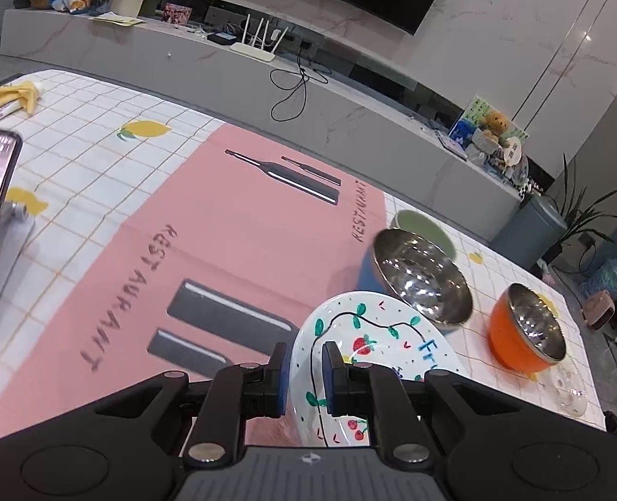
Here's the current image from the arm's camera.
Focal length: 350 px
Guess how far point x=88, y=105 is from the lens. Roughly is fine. Close to 43 centimetres.
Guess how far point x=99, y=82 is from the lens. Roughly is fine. Close to 49 centimetres.
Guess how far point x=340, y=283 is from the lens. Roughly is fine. Close to 37 centimetres.
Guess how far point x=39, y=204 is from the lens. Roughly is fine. Close to 27 centimetres.
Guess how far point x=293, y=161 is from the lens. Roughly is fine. Close to 52 centimetres.
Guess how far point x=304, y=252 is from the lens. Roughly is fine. Close to 38 centimetres.
